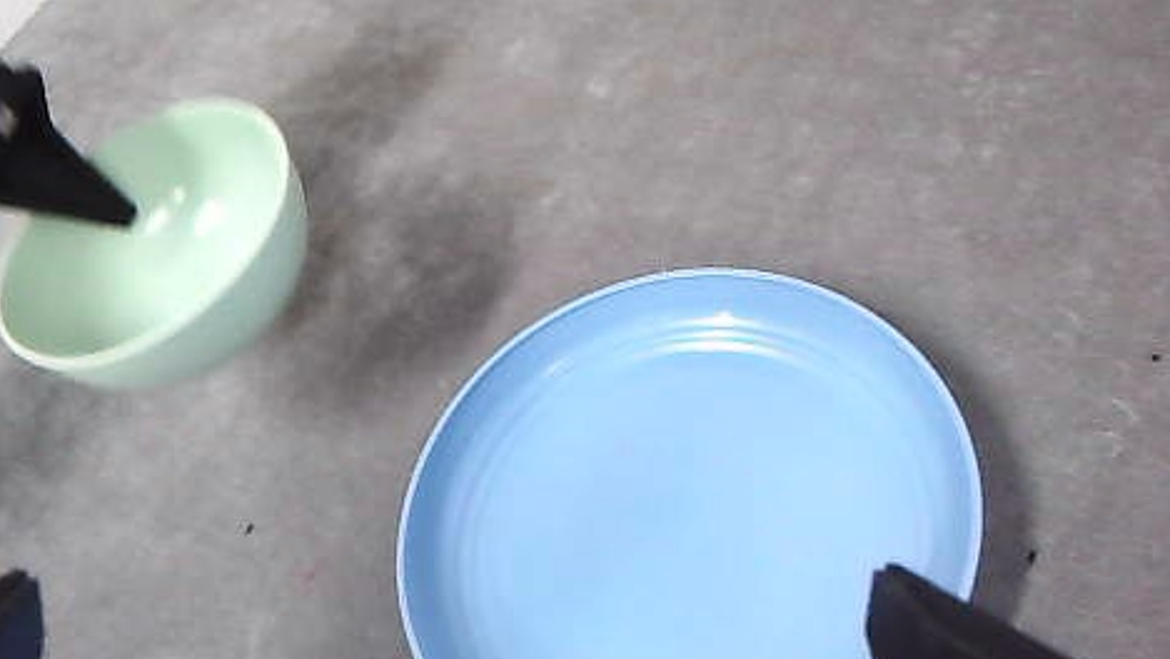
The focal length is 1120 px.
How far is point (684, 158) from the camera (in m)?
0.50
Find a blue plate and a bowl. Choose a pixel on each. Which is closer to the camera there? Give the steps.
Blue plate: pixel (659, 505), depth: about 40.5 cm
Bowl: pixel (143, 305), depth: about 49.9 cm
Compare the depths: 40.5 < 49.9
Closer to the camera: blue plate
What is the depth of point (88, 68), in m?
0.78
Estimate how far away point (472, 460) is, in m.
0.44
